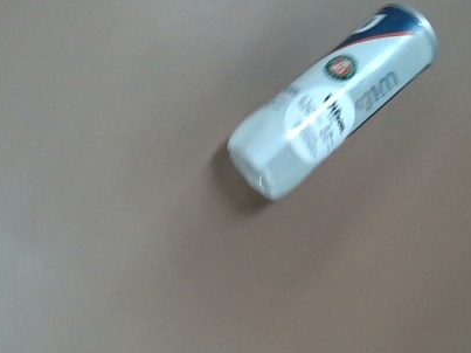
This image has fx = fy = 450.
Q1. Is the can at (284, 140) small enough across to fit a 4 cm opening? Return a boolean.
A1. false

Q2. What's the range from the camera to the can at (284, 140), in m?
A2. 0.389 m

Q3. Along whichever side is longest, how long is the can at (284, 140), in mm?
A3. 225 mm

